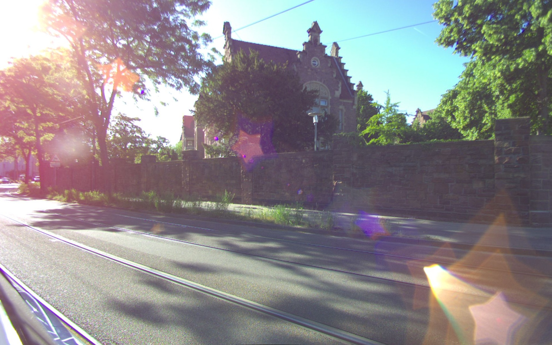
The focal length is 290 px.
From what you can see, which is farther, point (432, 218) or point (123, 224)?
point (123, 224)

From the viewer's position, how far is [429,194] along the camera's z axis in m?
8.73

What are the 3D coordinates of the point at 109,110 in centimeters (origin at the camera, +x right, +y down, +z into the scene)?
(-834, -306, 1472)

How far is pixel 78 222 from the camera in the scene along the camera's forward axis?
33.4 feet

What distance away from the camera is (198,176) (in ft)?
51.8

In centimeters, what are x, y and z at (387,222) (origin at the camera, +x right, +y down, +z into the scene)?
(335, 143, 827)

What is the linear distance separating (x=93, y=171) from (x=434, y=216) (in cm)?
2519

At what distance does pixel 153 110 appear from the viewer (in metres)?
19.8

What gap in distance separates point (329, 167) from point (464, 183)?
4.27 metres

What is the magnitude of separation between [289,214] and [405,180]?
394cm

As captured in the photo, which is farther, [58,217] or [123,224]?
[58,217]

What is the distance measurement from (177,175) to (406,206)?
1267 centimetres

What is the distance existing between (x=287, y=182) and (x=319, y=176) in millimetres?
1516

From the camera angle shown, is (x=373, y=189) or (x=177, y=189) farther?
(x=177, y=189)

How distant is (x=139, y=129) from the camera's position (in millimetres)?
44392

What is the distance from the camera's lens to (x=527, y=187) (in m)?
7.33

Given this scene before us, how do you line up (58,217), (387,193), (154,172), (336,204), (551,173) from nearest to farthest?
1. (551,173)
2. (387,193)
3. (336,204)
4. (58,217)
5. (154,172)

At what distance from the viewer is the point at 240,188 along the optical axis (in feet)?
45.1

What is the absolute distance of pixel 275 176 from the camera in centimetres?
1245

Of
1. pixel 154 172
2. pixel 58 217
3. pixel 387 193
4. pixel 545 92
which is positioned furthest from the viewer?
pixel 154 172

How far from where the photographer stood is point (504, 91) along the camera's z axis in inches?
534

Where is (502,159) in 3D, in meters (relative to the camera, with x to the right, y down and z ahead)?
(6.12, -0.31, 7.61)

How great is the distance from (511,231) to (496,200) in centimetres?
120
